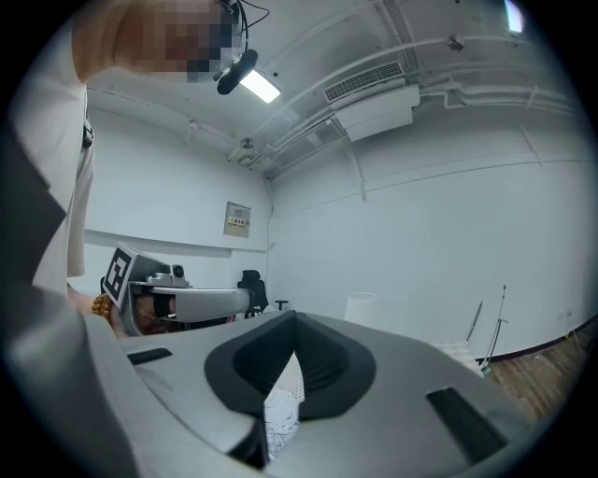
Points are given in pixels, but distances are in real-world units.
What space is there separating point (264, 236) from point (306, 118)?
6.837ft

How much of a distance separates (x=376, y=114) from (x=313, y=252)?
193.7 centimetres

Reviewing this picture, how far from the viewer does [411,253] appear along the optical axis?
1.240m

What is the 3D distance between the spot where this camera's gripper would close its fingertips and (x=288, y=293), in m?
2.257

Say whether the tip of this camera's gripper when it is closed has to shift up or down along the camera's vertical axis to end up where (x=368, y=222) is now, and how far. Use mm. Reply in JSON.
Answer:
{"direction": "up", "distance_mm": 228}

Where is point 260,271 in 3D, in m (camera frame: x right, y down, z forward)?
(-0.676, 0.617, 2.468)

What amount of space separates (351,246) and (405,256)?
2.044 ft

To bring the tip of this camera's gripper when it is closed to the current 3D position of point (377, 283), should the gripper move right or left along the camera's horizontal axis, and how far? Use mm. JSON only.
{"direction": "right", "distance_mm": 896}

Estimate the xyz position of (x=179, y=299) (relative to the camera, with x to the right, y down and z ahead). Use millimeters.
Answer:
(-109, 58, 102)

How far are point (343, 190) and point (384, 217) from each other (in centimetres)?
67.3

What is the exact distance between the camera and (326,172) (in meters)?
2.079

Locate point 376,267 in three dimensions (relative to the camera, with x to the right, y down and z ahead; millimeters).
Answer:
(885, 342, 1453)

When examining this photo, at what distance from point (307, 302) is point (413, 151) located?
8.052 feet

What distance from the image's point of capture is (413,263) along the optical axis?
1.212 metres

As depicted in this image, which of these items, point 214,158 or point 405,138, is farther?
point 214,158

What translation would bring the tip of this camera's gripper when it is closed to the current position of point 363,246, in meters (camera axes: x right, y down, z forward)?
(0.786, 0.052, 1.482)

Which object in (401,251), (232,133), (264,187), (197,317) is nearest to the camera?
(197,317)

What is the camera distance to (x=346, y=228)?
1761 millimetres

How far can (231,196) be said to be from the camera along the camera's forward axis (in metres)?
2.165

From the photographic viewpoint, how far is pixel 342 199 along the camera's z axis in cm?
185.0

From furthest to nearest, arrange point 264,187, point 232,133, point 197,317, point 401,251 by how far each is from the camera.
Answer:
point 264,187
point 232,133
point 401,251
point 197,317

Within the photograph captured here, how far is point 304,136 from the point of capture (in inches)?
73.47

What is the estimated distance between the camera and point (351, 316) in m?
0.455

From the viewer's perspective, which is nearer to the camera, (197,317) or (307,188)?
(197,317)

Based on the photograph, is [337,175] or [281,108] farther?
[337,175]

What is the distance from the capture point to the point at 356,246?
1.641 m

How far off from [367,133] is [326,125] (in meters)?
0.666
